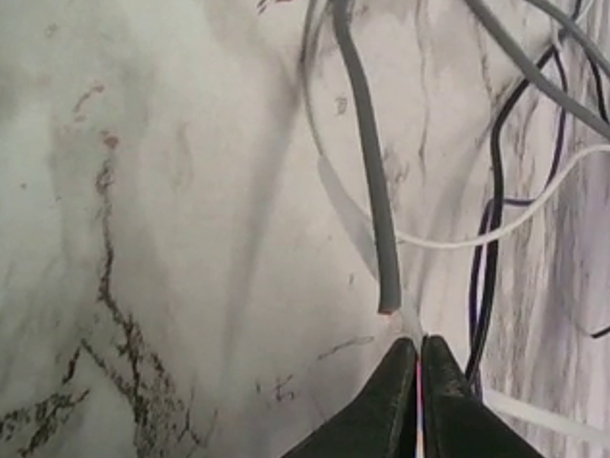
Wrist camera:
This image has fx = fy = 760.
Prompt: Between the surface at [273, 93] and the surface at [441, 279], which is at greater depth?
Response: The surface at [441, 279] is further.

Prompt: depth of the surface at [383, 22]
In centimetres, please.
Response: 16.6 cm or so.

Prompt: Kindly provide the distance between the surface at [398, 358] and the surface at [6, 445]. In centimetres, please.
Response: 6.1 cm or so.

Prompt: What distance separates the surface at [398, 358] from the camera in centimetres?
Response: Around 13.0 cm.

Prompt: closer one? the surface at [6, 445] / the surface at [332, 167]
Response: It's the surface at [6, 445].

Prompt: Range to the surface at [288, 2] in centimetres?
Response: 13.8 cm, roughly.

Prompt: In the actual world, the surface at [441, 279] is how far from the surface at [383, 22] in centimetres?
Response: Around 7.3 cm.

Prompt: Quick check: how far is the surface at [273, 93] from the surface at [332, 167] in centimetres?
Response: Around 2.4 cm, point to point.

